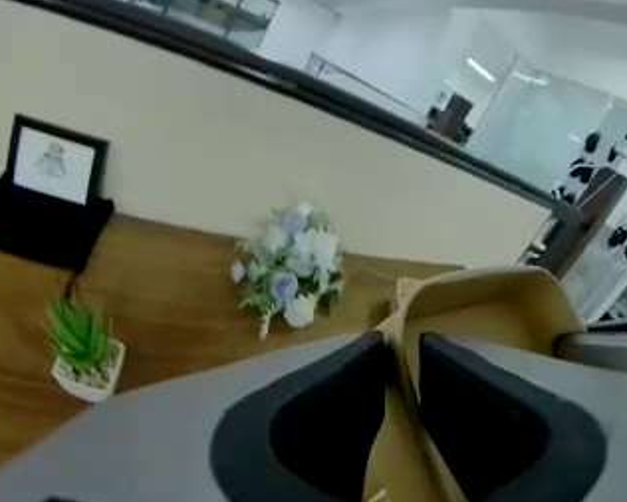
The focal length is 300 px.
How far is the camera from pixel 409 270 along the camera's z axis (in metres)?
0.644

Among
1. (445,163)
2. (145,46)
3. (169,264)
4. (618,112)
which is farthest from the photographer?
(618,112)

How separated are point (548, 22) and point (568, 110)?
1088 millimetres

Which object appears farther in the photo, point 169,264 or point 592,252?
point 592,252

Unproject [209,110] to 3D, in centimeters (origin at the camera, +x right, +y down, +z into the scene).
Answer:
(-15.2, -18.6, 38.9)

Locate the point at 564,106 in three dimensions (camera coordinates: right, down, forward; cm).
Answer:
(286.3, -161.2, 237.7)

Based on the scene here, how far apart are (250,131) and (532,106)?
392.3 cm

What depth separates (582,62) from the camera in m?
1.998

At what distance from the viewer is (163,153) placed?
0.414 meters

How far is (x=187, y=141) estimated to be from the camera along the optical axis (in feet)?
1.350

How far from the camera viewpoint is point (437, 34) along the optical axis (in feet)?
7.935

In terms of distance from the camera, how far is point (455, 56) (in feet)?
8.071

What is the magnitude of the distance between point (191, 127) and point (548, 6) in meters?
2.311

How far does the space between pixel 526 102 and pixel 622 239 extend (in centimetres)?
209.4

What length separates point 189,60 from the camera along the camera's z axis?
0.342m

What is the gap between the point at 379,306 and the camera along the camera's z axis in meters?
0.516

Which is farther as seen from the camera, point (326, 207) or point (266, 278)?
point (326, 207)

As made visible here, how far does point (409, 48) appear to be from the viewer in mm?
2801

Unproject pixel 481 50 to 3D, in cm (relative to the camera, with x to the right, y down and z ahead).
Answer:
(188.0, -233.6, 259.6)

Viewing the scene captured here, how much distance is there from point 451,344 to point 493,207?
2.253 feet

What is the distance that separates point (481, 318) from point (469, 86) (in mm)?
3812

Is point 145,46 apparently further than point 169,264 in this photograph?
No

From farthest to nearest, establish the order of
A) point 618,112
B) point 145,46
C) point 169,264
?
point 618,112
point 169,264
point 145,46
